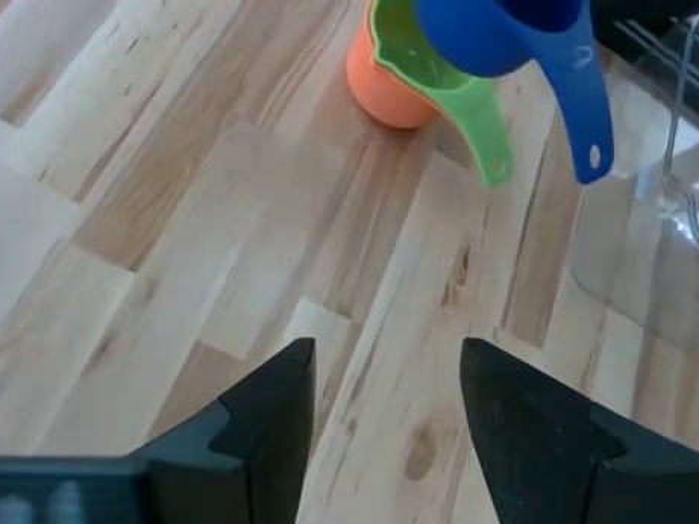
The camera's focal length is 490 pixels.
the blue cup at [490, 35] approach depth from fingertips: 0.144 m.
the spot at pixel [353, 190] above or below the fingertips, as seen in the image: Above.
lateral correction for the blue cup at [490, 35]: Right.
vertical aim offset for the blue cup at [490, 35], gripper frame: 0.082 m up.
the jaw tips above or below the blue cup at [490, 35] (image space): Below.
